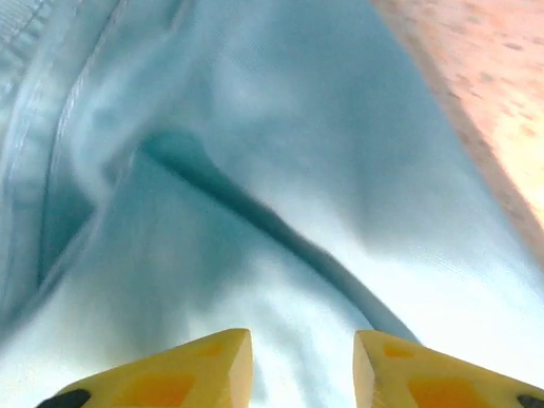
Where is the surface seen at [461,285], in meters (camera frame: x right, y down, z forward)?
(0.066, 0.028, 0.138)

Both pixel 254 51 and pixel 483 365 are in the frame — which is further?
pixel 483 365

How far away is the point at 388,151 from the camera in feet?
0.394

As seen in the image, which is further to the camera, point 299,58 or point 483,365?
point 483,365

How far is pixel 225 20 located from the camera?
10.4 centimetres

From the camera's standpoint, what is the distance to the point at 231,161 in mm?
116

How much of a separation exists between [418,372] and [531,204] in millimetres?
92

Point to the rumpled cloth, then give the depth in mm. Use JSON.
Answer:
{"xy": [276, 107], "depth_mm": 113}

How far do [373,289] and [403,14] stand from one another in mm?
84

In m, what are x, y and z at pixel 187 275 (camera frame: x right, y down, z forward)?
(-0.025, 0.022, 0.126)

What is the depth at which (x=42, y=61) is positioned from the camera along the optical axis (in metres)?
0.105

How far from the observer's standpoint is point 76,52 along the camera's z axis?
0.105 metres

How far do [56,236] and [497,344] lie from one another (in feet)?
0.514

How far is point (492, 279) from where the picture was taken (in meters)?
0.139

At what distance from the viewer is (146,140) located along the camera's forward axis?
11.3cm

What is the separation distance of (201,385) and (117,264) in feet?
0.215

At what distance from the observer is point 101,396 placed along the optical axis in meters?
0.064

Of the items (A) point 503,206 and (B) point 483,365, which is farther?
(B) point 483,365
